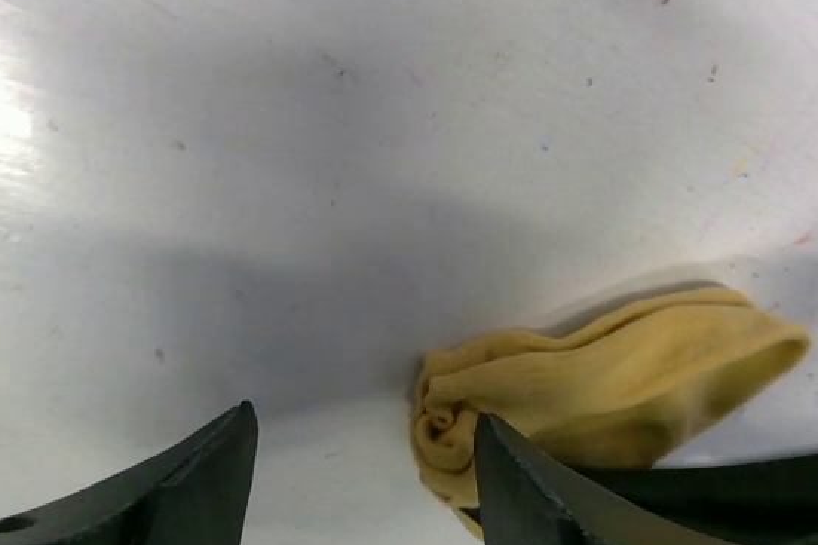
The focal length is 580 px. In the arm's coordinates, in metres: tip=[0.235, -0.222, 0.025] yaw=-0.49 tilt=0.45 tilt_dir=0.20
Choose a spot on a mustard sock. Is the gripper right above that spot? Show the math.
Mustard sock: pixel (613, 394)
Going straight down, the gripper lands at: (344, 378)
Gap right in the picture ≈ 0.078 m
Gap up in the picture ≈ -0.010 m
Picture right, in the arm's axes = (cos(yaw), sin(yaw)) = (cos(-0.49), sin(-0.49)) = (0.882, -0.471)
Picture up, in the arm's axes = (-sin(yaw), cos(yaw)) = (0.471, 0.882)
Move = gap right × picture right + gap up × picture up = 0.078 × (0.882, -0.471) + (-0.010) × (0.471, 0.882) = (0.064, -0.046) m
New position = tip + move = (0.235, -0.222) + (0.064, -0.046) = (0.299, -0.268) m
Length of the move = √(0.064² + (-0.046)²) = 0.079 m
Lined up (within 0.02 m)? 0.079 ≥ 0.02, so no
